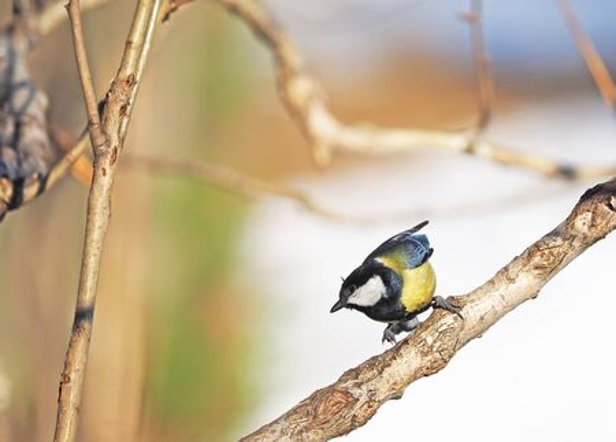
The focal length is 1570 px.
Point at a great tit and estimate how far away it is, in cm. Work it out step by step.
Location: (394, 283)
Endpoints: (366, 314), (429, 241)
Apparent size = √((429 - 366)² + (314 - 241)²) = 96 px
Real size ≈ 5.6 cm
Depth = focal length × real size / apparent size = 1570 × 5.6 / 96 = 91.6 cm
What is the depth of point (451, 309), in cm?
88.4
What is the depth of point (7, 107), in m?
1.144
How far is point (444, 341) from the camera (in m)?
0.882
